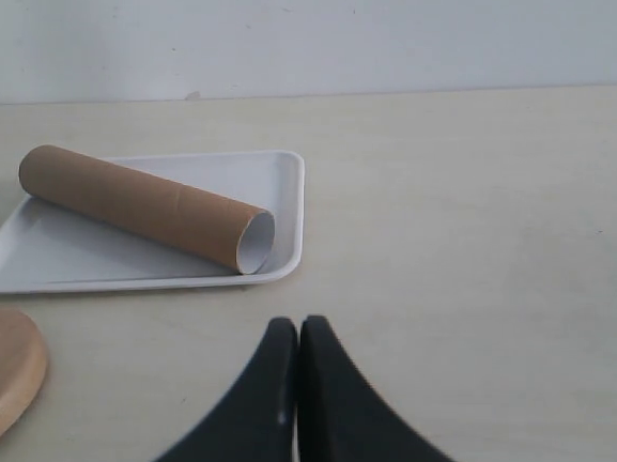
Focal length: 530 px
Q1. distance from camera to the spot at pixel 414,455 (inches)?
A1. 3 in

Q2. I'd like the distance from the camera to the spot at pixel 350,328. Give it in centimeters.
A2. 35 cm

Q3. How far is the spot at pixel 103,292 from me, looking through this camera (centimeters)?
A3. 40 cm

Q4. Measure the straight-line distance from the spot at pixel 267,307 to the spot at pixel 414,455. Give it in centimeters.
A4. 31 cm

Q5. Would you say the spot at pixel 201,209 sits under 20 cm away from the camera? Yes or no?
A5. no

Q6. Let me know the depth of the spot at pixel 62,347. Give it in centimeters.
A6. 36 cm

